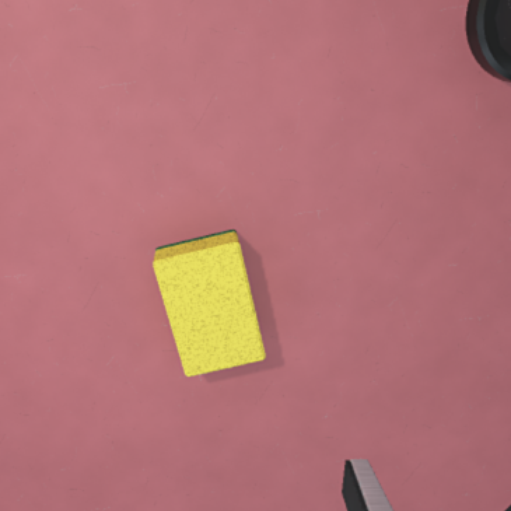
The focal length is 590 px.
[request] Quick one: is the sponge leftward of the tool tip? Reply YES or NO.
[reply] NO
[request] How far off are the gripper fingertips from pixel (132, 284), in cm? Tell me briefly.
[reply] Approximately 29.1 centimeters.
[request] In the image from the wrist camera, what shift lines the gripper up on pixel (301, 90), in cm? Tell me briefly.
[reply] Jog 8.1 centimeters right and 8.8 centimeters up.
